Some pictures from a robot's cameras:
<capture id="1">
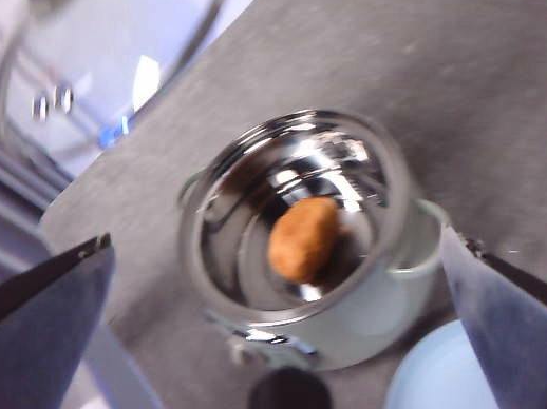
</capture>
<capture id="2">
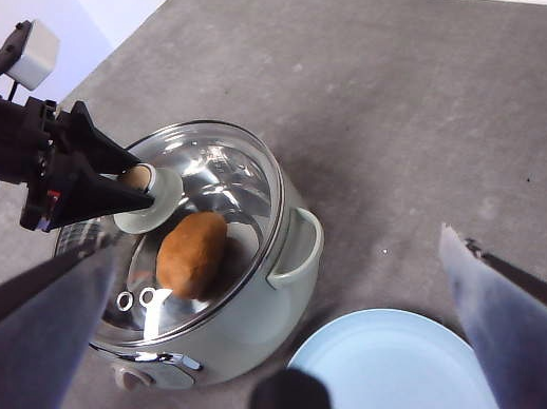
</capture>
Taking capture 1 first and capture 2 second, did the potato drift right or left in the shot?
left
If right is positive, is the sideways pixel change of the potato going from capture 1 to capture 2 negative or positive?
negative
